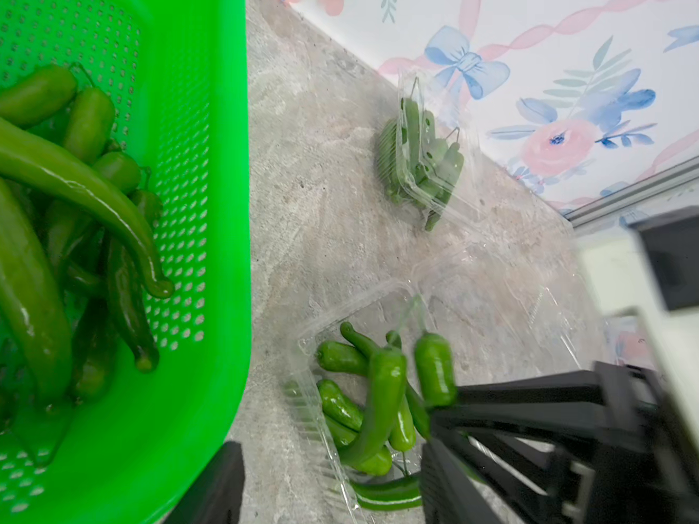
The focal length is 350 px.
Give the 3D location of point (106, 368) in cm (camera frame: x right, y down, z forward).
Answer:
(-12.1, 4.9, 17.2)

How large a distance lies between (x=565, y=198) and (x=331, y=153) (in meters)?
0.647

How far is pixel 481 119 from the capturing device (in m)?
0.605

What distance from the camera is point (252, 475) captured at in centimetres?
22.6

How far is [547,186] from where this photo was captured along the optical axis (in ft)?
2.480

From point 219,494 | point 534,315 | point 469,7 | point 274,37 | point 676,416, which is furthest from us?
point 534,315

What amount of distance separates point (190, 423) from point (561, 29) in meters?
0.601

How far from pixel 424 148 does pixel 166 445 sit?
0.357m

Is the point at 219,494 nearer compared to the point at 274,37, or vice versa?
the point at 219,494

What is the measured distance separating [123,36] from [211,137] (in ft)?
0.522

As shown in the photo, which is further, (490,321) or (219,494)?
(490,321)

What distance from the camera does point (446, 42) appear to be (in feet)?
1.607

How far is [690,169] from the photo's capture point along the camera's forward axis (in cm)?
69.4

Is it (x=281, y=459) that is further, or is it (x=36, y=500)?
(x=281, y=459)

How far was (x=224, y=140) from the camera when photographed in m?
0.181

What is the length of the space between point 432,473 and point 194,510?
2.07 inches

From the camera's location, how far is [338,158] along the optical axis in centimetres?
37.8

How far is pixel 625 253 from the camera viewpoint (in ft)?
0.449

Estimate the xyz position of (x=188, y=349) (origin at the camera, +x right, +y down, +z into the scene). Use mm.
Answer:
(-74, 38, 161)

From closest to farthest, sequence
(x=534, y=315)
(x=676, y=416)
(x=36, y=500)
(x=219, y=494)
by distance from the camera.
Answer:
1. (x=219, y=494)
2. (x=36, y=500)
3. (x=676, y=416)
4. (x=534, y=315)

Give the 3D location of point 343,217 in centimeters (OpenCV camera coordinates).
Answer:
(-0.7, -4.2, 35.3)

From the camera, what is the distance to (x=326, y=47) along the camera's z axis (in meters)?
0.430

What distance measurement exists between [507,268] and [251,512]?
449mm
